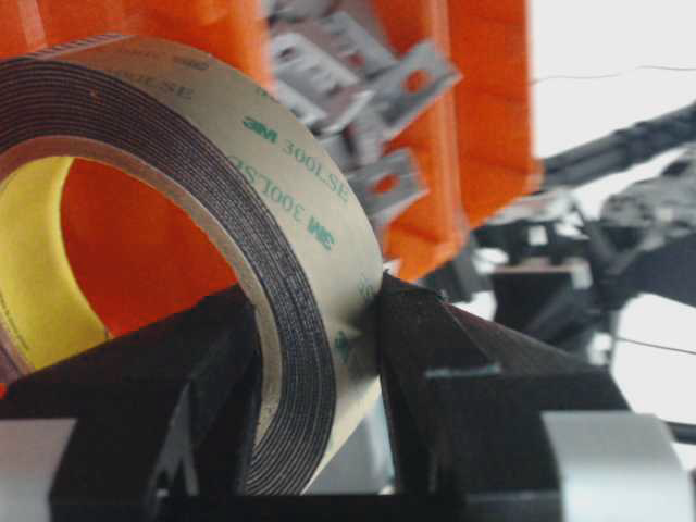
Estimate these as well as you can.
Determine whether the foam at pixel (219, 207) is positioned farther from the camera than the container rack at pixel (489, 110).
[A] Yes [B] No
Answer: [B]
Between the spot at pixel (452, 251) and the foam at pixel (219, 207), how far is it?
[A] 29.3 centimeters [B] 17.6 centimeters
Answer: [B]
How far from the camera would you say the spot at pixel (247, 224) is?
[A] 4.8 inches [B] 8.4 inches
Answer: [A]
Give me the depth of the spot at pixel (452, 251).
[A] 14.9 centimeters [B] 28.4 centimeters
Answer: [B]
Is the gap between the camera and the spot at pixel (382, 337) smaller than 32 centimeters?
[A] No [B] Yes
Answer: [B]
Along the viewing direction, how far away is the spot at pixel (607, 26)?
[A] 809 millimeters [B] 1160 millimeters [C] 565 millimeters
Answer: [B]
